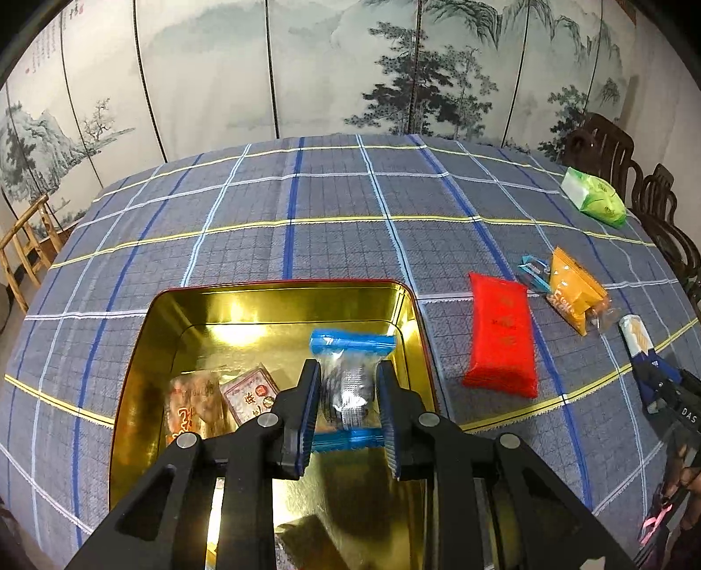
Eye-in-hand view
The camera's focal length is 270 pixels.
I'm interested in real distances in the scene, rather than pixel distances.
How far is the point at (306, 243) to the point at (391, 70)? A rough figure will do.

0.87 m.

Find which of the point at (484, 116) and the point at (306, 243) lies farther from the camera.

The point at (484, 116).

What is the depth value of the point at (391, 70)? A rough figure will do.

0.72 m.

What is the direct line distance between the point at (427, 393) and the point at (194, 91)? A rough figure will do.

1.12 m.

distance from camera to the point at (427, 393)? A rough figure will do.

0.12 m.

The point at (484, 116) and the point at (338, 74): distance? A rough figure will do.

0.62 m.

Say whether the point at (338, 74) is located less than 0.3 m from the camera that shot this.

No.

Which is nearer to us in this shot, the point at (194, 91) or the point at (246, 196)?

The point at (246, 196).

